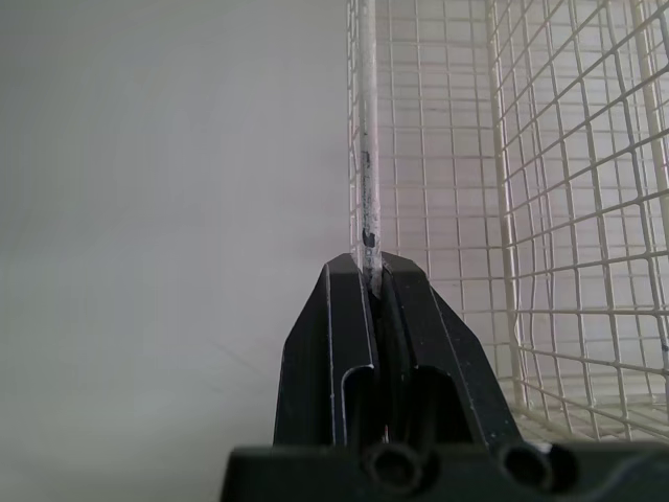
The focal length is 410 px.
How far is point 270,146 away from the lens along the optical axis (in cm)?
19.5

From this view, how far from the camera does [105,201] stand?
19.0 centimetres

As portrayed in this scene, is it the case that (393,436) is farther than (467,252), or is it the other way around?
(467,252)

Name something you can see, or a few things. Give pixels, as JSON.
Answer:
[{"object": "cream wire basket", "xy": [363, 126]}]

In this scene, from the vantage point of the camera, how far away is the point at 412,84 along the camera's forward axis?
0.202m

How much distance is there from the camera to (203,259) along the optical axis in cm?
18.7

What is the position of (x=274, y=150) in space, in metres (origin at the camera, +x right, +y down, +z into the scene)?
(-0.027, -0.048, 0.195)

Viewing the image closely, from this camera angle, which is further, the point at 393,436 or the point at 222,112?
the point at 222,112

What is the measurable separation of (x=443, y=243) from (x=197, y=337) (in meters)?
0.122

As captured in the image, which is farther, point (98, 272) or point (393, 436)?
point (98, 272)

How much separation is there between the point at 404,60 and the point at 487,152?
0.063 meters

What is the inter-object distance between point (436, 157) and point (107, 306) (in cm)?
16.9

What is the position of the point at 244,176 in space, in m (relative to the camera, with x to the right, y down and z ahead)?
(-0.041, -0.035, 0.193)

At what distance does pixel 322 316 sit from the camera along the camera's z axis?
71 mm

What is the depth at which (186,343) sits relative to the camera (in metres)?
0.183

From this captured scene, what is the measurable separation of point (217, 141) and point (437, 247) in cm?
11.6

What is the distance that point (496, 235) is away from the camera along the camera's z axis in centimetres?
19.3

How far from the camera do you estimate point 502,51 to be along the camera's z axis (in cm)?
20.5
